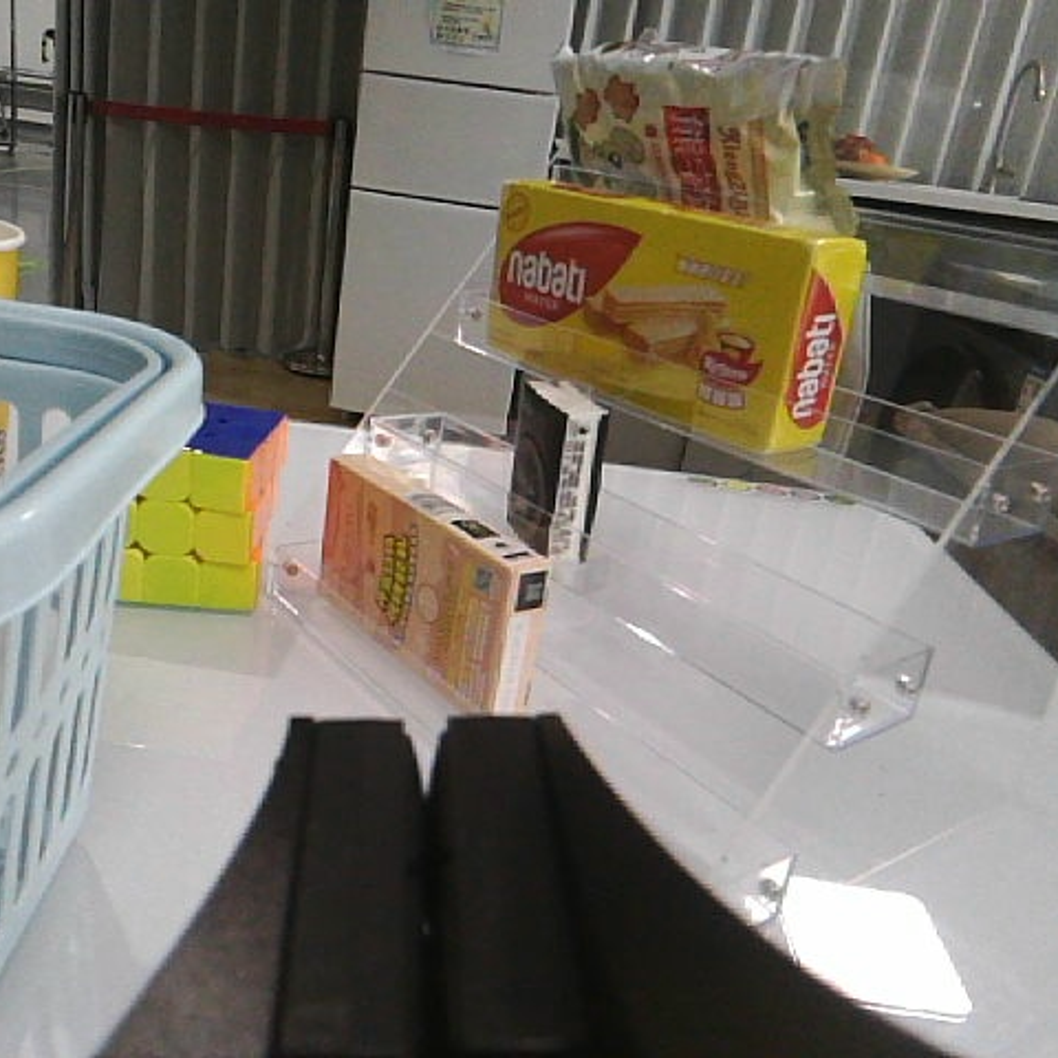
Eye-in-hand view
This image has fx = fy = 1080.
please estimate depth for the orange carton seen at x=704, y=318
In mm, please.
479 mm.
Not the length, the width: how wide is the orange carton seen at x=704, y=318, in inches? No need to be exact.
4 in.
